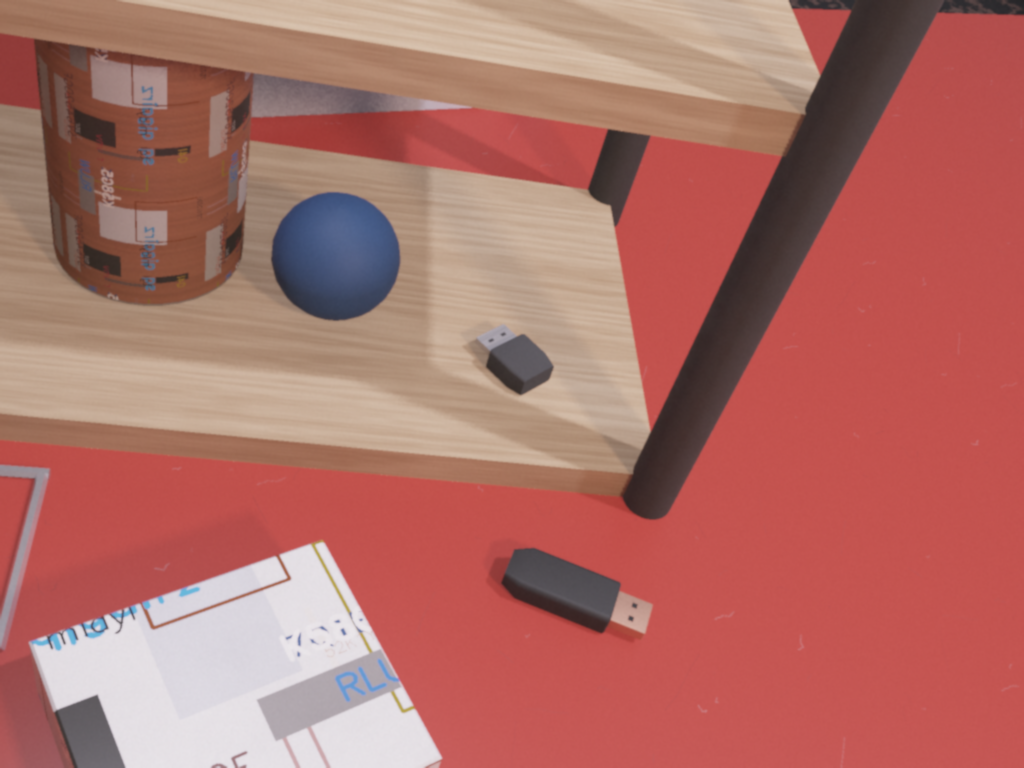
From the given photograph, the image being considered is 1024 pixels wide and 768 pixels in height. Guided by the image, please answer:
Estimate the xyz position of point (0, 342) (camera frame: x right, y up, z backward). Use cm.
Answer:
(-16.9, 1.4, -37.6)

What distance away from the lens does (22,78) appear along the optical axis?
0.493 m

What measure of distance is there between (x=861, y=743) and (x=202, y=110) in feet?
0.935

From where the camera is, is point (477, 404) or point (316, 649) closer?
point (316, 649)

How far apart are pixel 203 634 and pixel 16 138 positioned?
24.3 cm

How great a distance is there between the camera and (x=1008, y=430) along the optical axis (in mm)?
479

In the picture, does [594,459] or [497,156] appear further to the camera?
[497,156]

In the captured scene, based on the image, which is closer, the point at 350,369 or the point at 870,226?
the point at 350,369

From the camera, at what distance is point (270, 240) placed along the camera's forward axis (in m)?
0.438

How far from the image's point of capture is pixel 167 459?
1.233 feet

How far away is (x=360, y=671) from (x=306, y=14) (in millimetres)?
170

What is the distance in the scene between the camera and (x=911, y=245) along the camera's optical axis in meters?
0.556

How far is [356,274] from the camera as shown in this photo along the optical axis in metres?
0.387

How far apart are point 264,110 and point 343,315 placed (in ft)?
0.509

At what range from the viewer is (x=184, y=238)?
0.380 m

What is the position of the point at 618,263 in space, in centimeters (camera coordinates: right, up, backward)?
(4.5, 5.0, -47.5)

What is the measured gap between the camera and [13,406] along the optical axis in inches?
14.19
